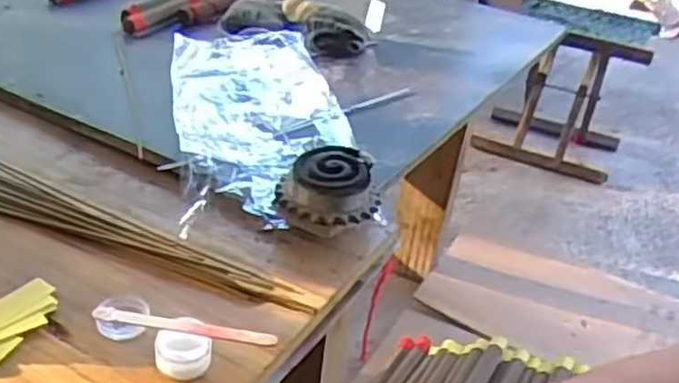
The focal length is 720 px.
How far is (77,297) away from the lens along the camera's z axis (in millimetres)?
513

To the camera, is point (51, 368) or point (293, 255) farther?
point (293, 255)

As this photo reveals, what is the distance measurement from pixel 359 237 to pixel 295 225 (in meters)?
0.056

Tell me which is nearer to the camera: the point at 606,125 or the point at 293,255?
the point at 293,255

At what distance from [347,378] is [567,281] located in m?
0.450

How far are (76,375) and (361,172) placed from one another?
280 mm

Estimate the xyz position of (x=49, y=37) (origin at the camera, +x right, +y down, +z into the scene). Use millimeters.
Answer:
(-372, -198, 906)

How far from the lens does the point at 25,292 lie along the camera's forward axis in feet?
1.663

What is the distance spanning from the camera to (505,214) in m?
1.492

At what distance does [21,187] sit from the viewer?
61.4 cm

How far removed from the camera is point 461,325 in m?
1.161

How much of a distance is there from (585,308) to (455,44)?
514mm

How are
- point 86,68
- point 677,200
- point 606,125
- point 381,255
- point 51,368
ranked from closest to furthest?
point 51,368 < point 381,255 < point 86,68 < point 677,200 < point 606,125

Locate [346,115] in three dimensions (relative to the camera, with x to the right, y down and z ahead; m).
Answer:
(0.006, -0.079, 0.766)

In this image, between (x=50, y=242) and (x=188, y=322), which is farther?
(x=50, y=242)

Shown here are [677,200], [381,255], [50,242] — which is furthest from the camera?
[677,200]

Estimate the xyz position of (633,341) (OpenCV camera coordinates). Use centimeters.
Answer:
(46.1, 23.9, 118.1)

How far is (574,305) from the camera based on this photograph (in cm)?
122.9

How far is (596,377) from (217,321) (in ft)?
0.962

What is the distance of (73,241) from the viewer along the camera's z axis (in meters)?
0.567

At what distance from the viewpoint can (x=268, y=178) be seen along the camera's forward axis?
64.0cm

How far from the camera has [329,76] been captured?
852 mm

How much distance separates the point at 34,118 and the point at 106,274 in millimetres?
284
